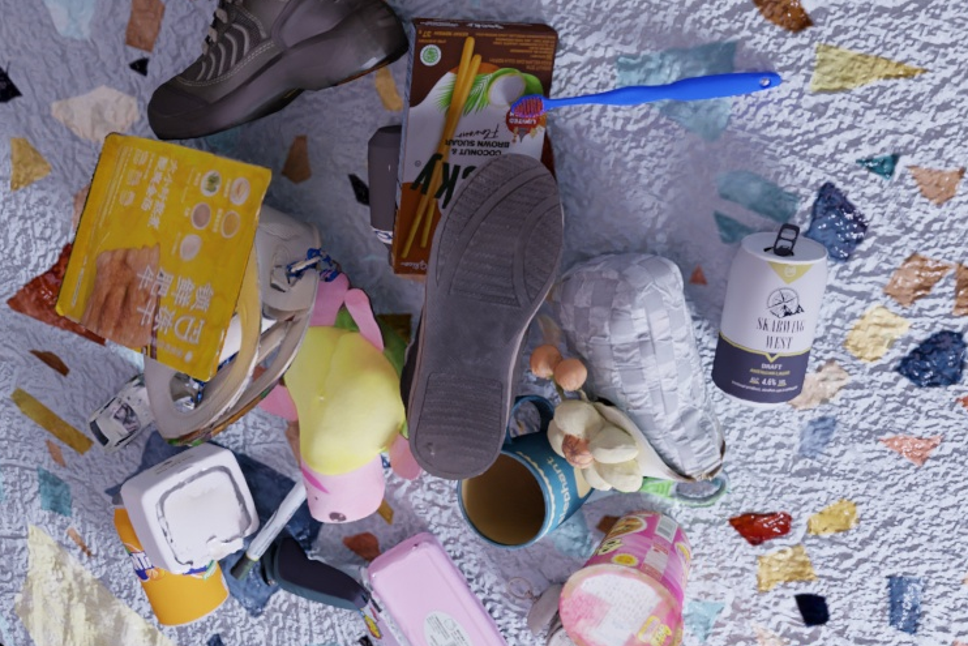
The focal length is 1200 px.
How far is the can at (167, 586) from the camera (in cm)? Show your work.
Edge pixels: (119, 504), (174, 626)
True size ≈ 13.4 cm
Size in the image = √((174 − 119)² + (626 − 504)²) = 134 px
Distance from the camera = focal length × true size ÷ size in the image = 1200 × 13.4 ÷ 134 = 120.0 cm
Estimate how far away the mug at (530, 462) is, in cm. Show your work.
Edge pixels: (551, 404), (470, 525)
True size ≈ 11.7 cm
Size in the image = √((551 − 470)² + (525 − 404)²) = 146 px
Distance from the camera = focal length × true size ÷ size in the image = 1200 × 11.7 ÷ 146 = 96.2 cm
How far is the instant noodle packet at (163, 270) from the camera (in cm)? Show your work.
Edge pixels: (193, 149), (131, 349)
True size ≈ 16.5 cm
Size in the image = √((193 − 131)² + (349 − 149)²) = 209 px
Distance from the camera = focal length × true size ÷ size in the image = 1200 × 16.5 ÷ 209 = 94.7 cm
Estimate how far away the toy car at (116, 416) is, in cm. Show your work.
Edge pixels: (94, 438), (146, 388)
True size ≈ 7.2 cm
Size in the image = √((146 − 94)² + (438 − 388)²) = 72 px
Distance from the camera = focal length × true size ÷ size in the image = 1200 × 7.2 ÷ 72 = 120.0 cm
